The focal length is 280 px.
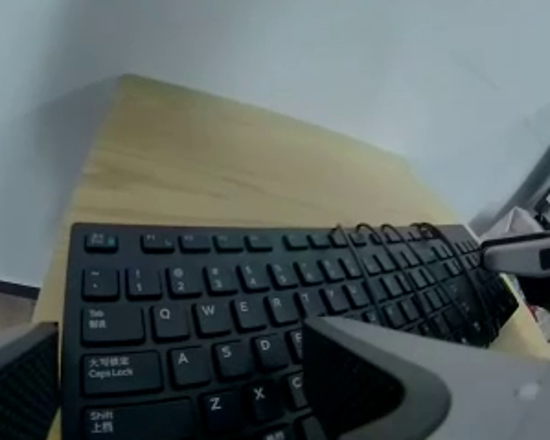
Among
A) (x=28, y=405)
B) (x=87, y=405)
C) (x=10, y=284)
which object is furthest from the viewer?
(x=10, y=284)

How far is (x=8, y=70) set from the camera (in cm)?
22.5

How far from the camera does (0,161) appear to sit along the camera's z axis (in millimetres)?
312

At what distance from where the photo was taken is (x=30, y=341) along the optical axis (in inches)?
2.31

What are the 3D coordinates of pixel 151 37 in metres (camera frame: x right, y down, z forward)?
(-0.144, -0.233, 0.282)

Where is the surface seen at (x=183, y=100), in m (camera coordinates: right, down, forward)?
(-0.111, -0.153, 0.319)

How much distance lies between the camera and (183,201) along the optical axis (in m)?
0.207

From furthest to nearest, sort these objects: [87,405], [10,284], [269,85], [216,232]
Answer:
[10,284]
[269,85]
[216,232]
[87,405]

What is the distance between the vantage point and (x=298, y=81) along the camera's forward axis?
402 millimetres

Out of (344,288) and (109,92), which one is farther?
(109,92)

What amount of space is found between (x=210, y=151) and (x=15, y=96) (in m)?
0.314

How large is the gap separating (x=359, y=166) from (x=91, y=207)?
0.382 metres

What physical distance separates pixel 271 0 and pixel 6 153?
0.481m

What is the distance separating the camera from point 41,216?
42.2 centimetres

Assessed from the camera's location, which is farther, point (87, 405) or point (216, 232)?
point (216, 232)

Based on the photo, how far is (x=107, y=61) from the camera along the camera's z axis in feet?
0.919

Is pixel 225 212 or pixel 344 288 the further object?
pixel 225 212

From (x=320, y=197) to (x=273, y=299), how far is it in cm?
20.0

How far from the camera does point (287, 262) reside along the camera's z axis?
0.483 feet

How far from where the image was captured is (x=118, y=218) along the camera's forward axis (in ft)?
0.540

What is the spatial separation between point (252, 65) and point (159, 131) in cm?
19.0

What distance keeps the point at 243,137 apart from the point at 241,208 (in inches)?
4.89

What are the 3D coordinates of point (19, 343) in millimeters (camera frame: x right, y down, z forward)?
(-69, 39, 55)
